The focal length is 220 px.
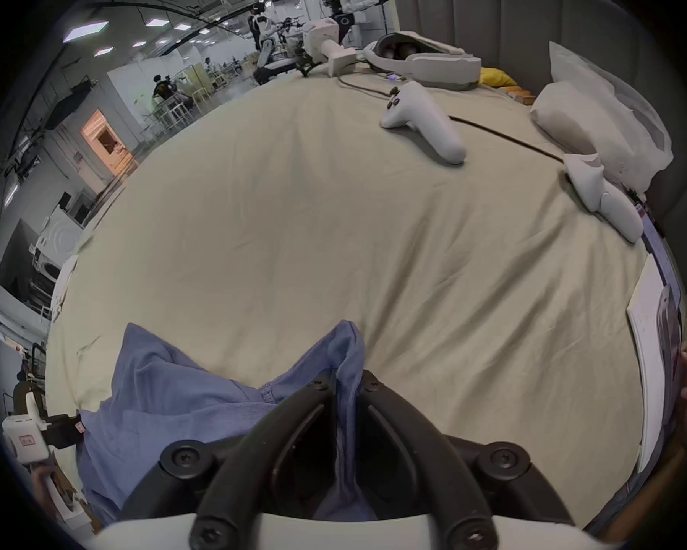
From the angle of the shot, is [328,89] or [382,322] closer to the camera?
[382,322]

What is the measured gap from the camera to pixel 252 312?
13.5cm

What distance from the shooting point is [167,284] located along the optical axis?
16.4 centimetres

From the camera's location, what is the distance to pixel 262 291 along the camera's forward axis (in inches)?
5.47

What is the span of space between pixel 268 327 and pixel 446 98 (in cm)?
38.0

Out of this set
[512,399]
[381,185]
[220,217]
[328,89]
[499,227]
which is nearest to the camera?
[512,399]

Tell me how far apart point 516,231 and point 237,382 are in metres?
0.216

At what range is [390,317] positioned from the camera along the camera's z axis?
115mm

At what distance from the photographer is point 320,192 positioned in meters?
0.172

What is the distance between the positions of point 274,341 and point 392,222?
0.109m

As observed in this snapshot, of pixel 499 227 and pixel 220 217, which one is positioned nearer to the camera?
pixel 499 227

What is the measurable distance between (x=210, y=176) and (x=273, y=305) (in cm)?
22.9

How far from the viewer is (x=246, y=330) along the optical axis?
0.129 metres

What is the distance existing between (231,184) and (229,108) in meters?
0.501

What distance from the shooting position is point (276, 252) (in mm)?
151

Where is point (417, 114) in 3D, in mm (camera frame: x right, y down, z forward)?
(72, -158, 168)

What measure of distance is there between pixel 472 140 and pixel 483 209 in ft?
0.356

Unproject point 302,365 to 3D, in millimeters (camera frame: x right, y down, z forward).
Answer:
(-22, 49, 110)

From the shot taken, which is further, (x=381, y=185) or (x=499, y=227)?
(x=381, y=185)

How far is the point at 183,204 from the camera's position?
0.731 feet

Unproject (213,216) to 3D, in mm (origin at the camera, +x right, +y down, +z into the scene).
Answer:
(-132, -60, 191)

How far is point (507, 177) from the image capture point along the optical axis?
14.6 centimetres

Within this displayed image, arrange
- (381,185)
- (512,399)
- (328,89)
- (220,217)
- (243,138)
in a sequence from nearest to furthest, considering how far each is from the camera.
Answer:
(512,399), (381,185), (220,217), (243,138), (328,89)
